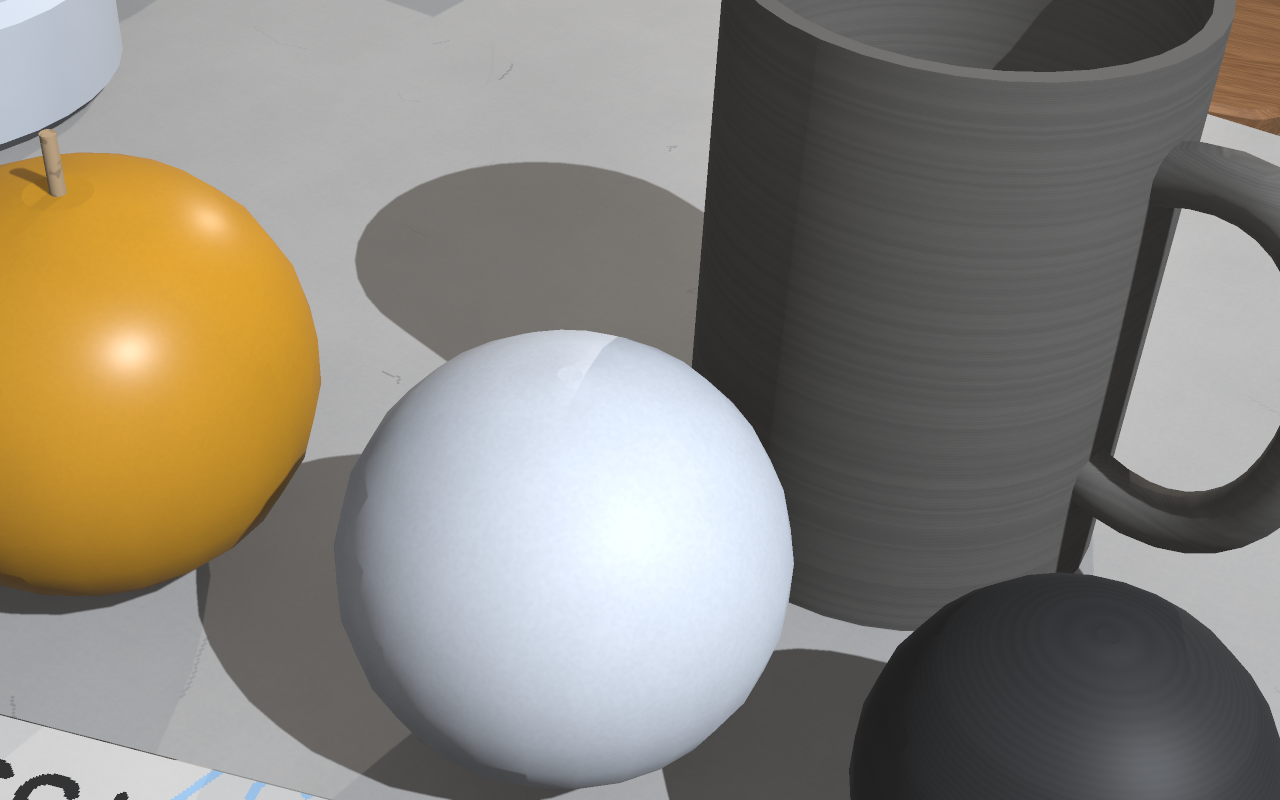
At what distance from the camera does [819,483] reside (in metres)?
0.281

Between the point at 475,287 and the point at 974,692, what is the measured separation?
184 millimetres

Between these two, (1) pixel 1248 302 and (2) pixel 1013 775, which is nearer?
(2) pixel 1013 775

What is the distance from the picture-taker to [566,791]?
26.4cm

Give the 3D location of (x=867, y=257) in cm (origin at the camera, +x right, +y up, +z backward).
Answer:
(3.3, 2.1, -25.4)

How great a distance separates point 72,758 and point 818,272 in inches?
4.90

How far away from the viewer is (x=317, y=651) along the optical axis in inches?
11.20

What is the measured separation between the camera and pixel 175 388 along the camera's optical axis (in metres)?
0.256

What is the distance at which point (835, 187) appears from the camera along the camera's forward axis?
25.0 centimetres

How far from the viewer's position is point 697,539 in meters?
0.229

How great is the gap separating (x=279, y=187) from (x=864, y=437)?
18.1 centimetres

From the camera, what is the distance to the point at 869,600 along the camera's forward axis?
292 mm

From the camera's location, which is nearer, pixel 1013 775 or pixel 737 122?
pixel 1013 775

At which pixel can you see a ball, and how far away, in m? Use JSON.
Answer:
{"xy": [563, 559], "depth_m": 0.223}

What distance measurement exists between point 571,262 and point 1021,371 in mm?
140

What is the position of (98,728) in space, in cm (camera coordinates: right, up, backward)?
(-8.4, -5.1, -26.9)

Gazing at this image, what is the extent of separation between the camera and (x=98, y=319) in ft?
0.825
